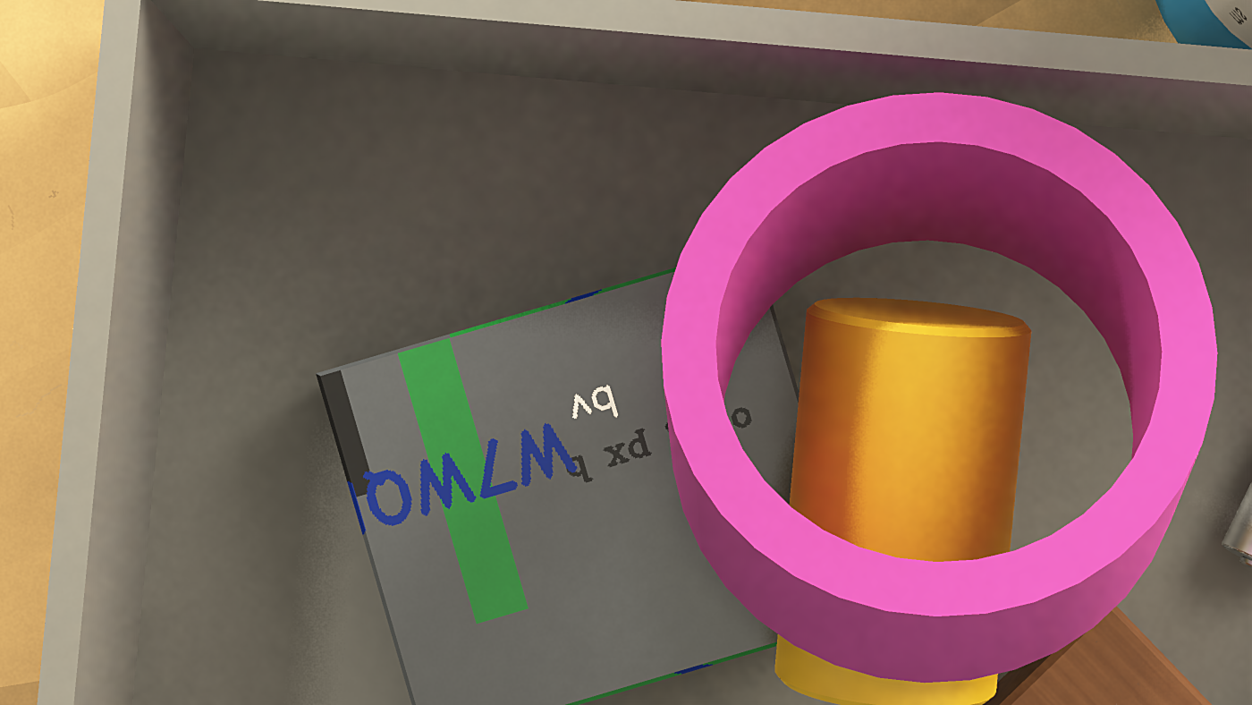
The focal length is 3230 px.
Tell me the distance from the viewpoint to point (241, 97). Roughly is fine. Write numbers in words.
Sixty-six centimetres
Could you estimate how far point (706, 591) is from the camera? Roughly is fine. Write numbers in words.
Sixty-three centimetres
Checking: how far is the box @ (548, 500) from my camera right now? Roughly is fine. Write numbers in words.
Sixty-three centimetres
